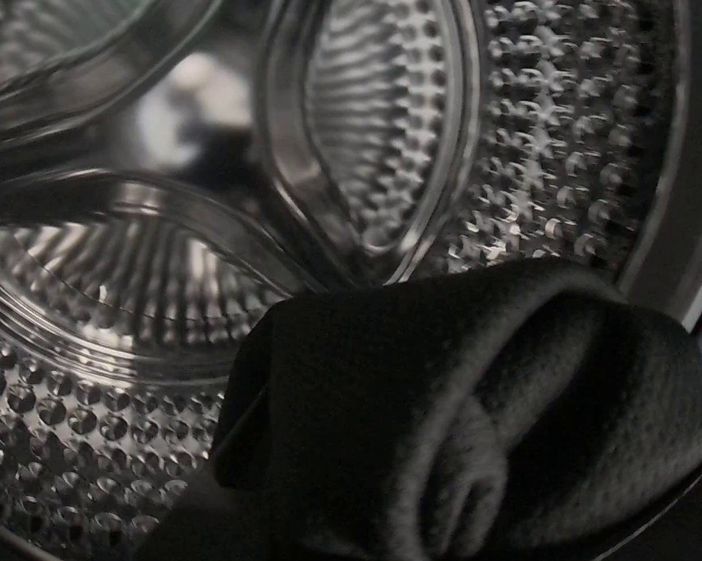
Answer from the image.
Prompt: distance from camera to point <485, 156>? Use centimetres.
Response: around 26.6 cm

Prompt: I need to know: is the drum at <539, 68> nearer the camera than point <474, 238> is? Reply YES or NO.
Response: YES

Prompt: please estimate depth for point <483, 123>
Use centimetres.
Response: around 25.6 cm

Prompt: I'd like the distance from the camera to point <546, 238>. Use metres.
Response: around 0.235 m

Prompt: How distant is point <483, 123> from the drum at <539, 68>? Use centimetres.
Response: around 7.8 cm

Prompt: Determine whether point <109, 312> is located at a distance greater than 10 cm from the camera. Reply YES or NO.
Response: YES

